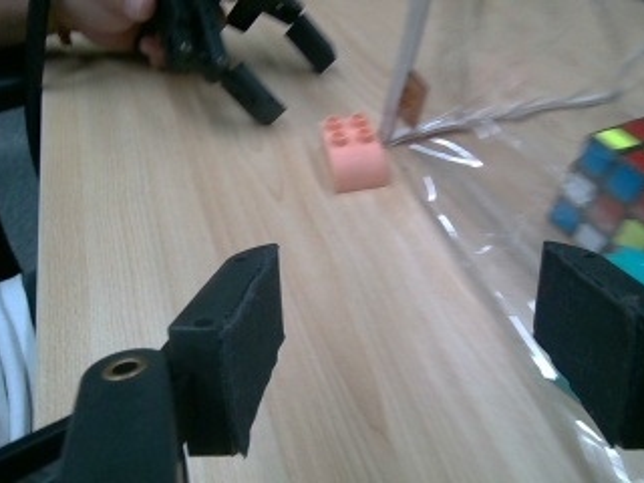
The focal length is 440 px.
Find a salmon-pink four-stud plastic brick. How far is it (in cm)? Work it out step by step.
Location: (357, 162)
Endpoints: (329, 157), (382, 145)
Apparent size = sqrt((382 - 329)**2 + (157 - 145)**2) = 54 px
Real size ~ 3.2 cm
Distance from the camera = focal length * real size / apparent size = 440 * 3.2 / 54 = 26.1 cm
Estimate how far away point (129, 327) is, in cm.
19.7
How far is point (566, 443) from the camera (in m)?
0.173
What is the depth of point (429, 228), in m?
0.246
